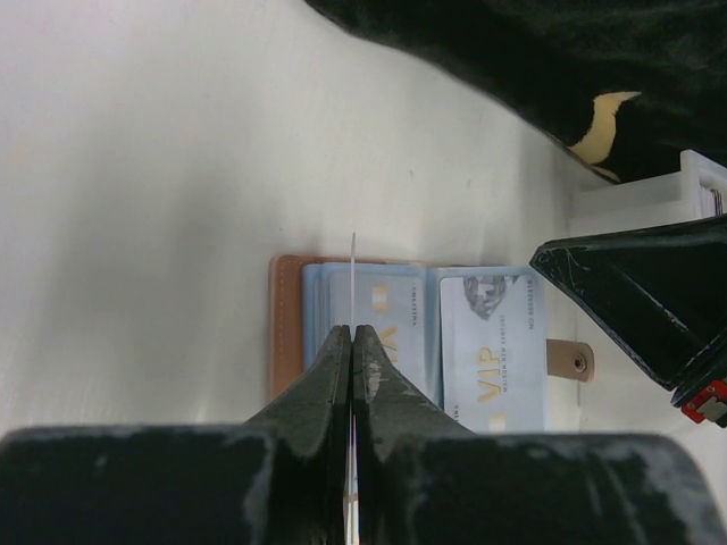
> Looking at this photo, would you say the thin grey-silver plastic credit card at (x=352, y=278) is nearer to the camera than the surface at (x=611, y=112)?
Yes
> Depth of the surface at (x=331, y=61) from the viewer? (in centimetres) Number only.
22.3
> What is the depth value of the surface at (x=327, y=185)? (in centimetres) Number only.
21.7
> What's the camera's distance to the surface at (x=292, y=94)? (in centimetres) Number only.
20.9
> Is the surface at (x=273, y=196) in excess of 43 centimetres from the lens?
No
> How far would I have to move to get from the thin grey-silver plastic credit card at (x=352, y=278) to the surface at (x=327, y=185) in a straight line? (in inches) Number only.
1.7
